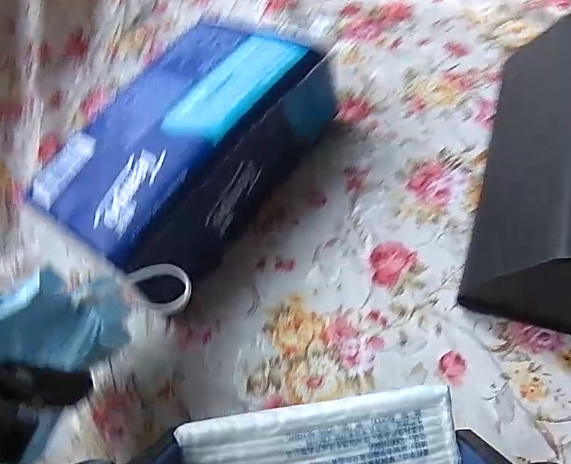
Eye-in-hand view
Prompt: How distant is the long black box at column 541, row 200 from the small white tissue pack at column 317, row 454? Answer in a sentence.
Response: The Euclidean distance from the small white tissue pack at column 317, row 454 to the long black box at column 541, row 200 measures 13.9 centimeters.

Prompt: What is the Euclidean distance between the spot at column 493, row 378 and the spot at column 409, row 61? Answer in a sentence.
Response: Measured in 3D, the distance from the spot at column 493, row 378 to the spot at column 409, row 61 is 20.4 centimeters.

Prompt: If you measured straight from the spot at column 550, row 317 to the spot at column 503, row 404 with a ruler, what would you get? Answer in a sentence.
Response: The actual distance between the spot at column 550, row 317 and the spot at column 503, row 404 is close to 4.1 centimeters.

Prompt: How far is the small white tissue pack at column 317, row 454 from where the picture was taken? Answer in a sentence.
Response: The small white tissue pack at column 317, row 454 appears at a camera distance of 12.4 centimeters.

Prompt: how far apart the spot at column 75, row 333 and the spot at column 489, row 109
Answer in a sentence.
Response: Measured point to point, the spot at column 75, row 333 and the spot at column 489, row 109 are 24.2 centimeters apart.

